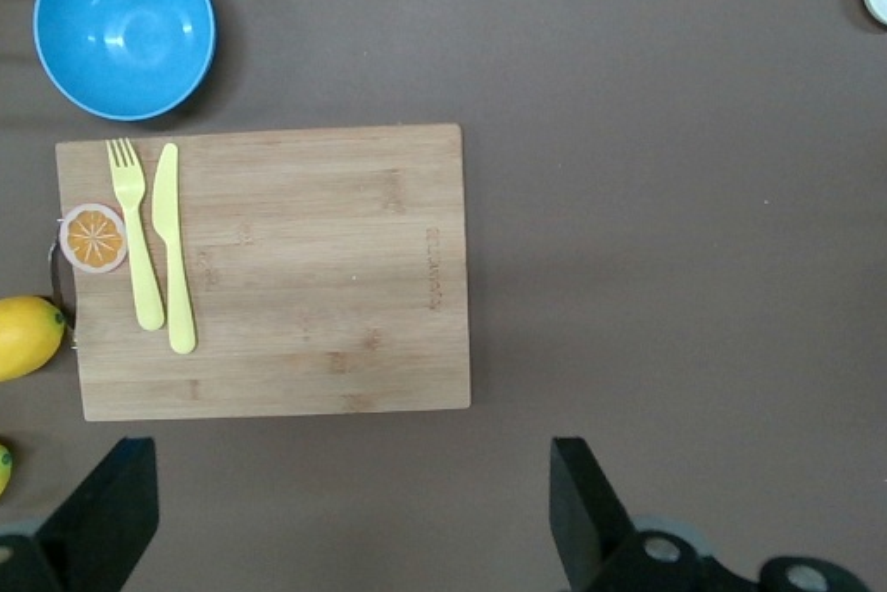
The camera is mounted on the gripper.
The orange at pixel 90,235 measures 5 cm across.
